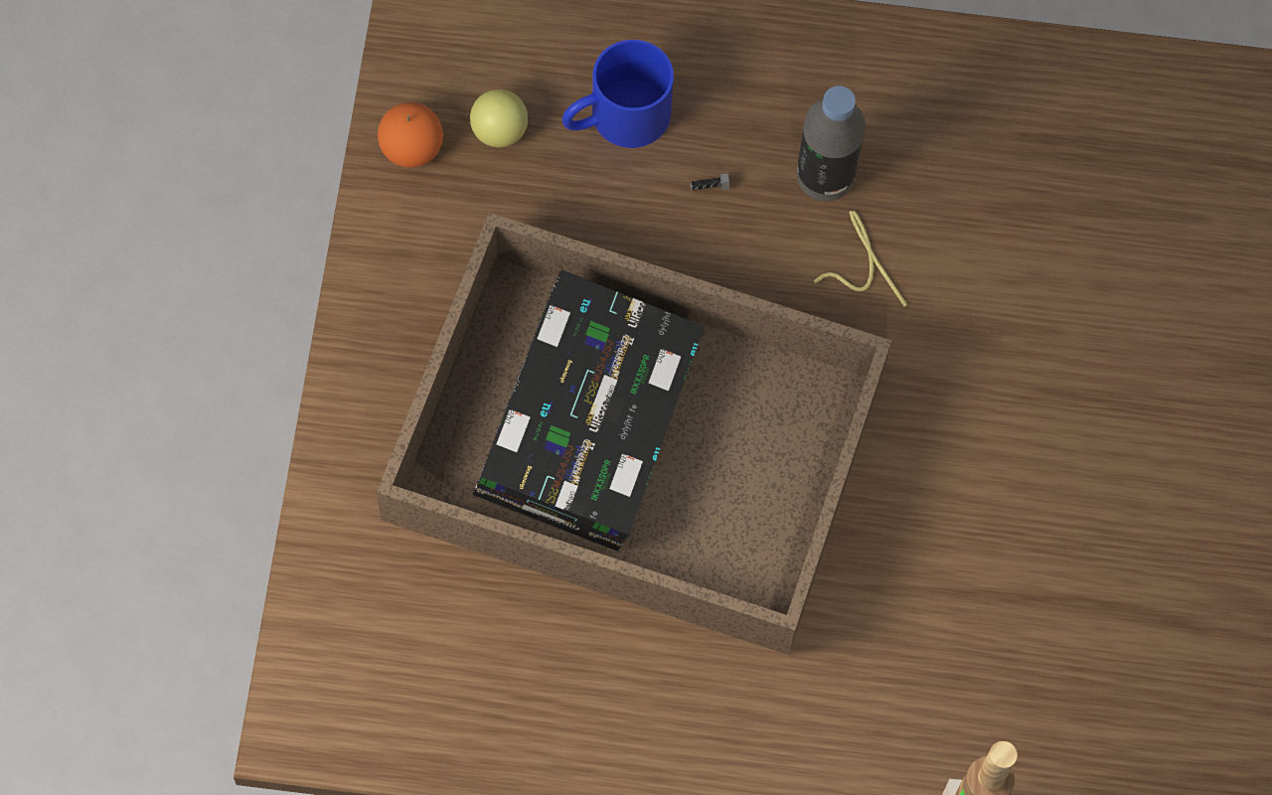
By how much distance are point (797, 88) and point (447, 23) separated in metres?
0.358

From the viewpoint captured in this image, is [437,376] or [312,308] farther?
[312,308]

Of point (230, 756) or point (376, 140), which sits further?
point (230, 756)

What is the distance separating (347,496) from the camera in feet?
8.825

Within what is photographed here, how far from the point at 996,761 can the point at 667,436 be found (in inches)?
20.05

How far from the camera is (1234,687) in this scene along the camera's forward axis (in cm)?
263.8

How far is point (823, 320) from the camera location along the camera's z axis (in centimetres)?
268.7

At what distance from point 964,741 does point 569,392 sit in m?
0.482

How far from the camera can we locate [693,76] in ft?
9.410

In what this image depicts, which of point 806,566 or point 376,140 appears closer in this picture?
point 806,566

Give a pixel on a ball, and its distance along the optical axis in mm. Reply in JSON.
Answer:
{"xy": [499, 118], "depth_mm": 2785}

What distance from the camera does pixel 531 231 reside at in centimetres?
271.6

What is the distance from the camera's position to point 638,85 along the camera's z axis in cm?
285.8

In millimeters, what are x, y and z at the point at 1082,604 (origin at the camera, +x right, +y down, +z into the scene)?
(415, 192, 2665)

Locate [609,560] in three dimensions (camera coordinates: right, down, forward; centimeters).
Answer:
(-2.4, 14.8, 259.2)

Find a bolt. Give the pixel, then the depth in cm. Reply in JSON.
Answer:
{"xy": [712, 183], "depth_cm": 281.1}

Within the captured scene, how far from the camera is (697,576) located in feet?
8.740

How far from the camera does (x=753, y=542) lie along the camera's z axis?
8.787ft

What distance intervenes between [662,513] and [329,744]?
376mm
